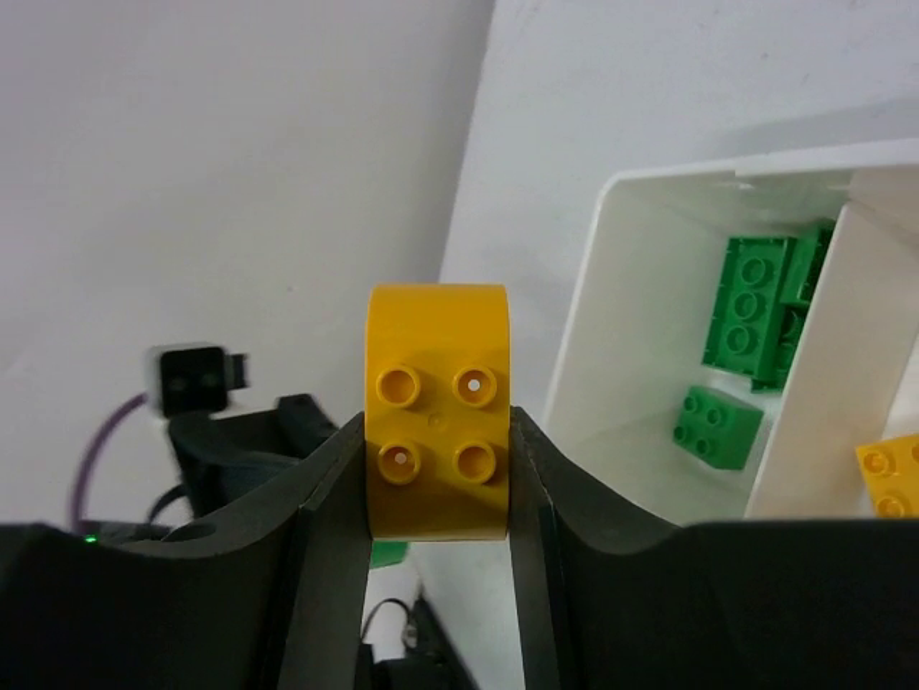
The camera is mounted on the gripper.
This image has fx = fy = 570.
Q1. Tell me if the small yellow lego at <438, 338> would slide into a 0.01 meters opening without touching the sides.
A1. nope

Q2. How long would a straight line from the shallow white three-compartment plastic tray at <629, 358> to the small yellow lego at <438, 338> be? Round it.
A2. 0.18 meters

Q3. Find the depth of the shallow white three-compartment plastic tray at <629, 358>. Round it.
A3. 0.28 meters

